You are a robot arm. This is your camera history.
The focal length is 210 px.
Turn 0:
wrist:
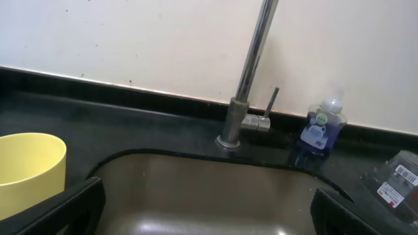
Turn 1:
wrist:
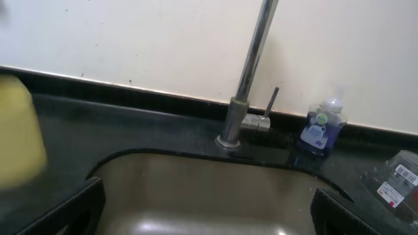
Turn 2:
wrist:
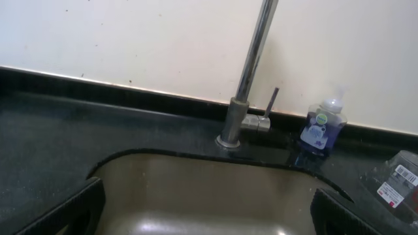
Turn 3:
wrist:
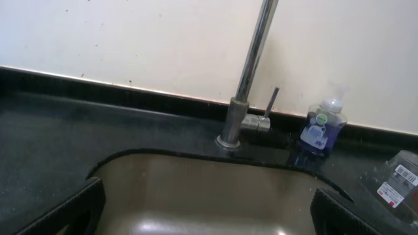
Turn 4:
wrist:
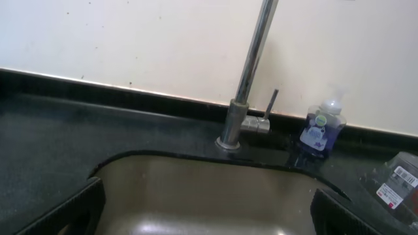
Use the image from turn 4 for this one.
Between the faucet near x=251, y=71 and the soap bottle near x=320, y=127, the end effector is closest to the faucet.
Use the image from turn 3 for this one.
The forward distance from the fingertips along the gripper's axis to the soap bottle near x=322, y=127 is 0.305 m.
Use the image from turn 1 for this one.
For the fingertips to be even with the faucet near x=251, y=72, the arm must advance 0.287 m.
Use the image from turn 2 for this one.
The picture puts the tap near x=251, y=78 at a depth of 0.370 m.
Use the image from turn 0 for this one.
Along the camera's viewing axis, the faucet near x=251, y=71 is 0.365 m out.
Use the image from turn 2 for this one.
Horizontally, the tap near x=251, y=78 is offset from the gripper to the right.
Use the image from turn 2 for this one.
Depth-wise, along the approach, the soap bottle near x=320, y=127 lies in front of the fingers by 0.306 m.
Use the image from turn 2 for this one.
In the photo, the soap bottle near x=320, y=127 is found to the right of the gripper.
